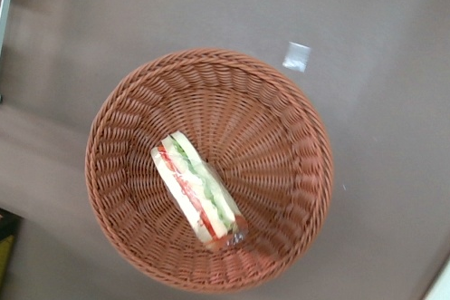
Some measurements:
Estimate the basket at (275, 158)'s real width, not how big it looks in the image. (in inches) It measures about 11.5 in.
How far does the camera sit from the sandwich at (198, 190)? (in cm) Around 37.9 cm.
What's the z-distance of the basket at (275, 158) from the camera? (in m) Maybe 0.447 m.
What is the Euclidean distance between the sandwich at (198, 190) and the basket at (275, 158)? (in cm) I get 12.3 cm.
